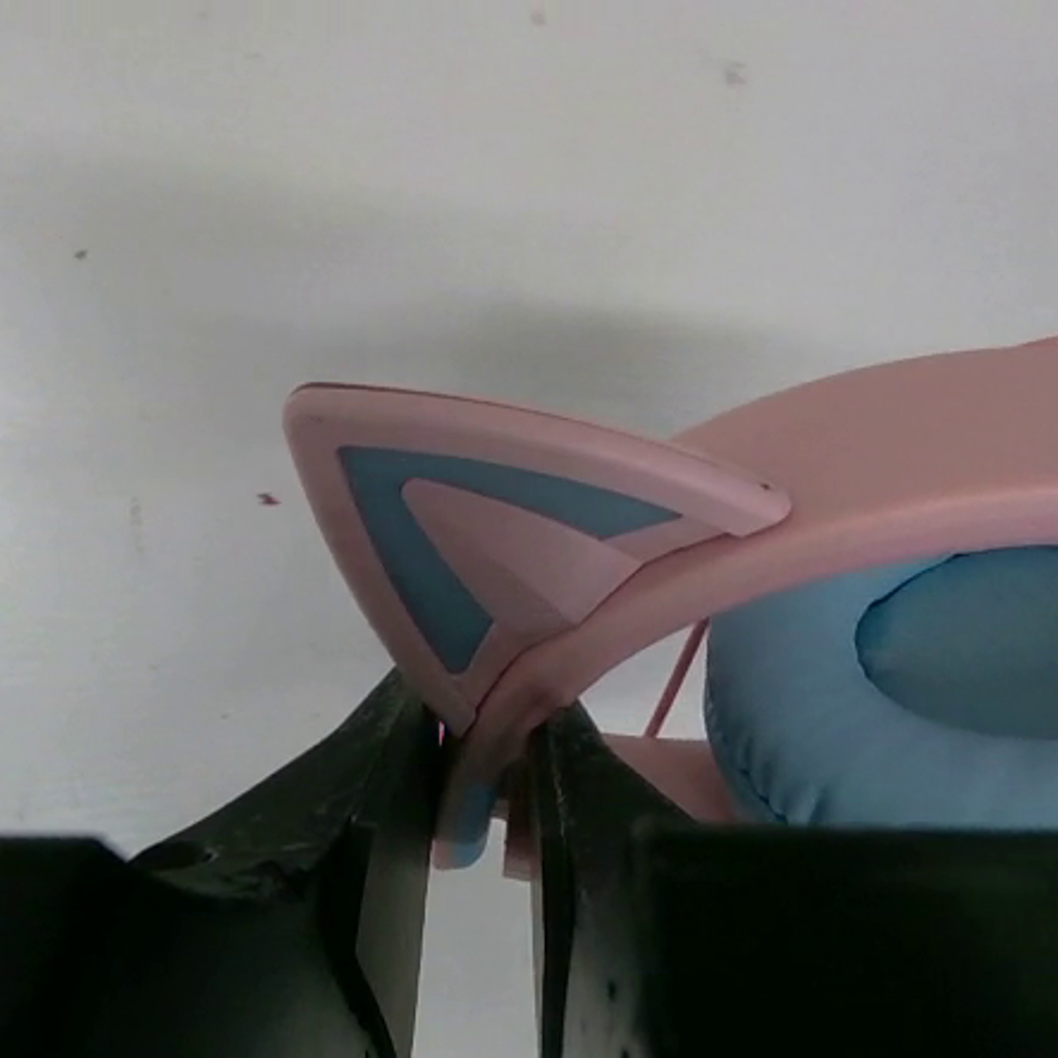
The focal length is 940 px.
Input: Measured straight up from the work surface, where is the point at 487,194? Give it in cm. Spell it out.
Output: zero centimetres
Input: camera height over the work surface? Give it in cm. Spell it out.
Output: thirty centimetres
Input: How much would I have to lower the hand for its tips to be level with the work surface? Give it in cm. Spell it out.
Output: seventeen centimetres
